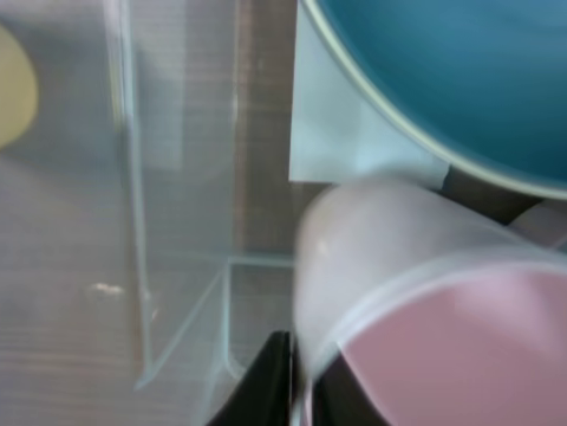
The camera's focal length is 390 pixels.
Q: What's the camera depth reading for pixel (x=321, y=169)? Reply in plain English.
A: The scene depth at pixel (x=321, y=169) is 173 mm.
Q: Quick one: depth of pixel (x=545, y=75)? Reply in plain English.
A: Pixel (x=545, y=75) sits 143 mm from the camera.
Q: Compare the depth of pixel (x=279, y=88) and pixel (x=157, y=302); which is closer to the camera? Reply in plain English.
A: For pixel (x=279, y=88) versus pixel (x=157, y=302), closer to the camera is pixel (x=279, y=88).
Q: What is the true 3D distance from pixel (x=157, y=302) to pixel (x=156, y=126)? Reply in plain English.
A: Taking depth into account, pixel (x=157, y=302) and pixel (x=156, y=126) are 90 mm apart.
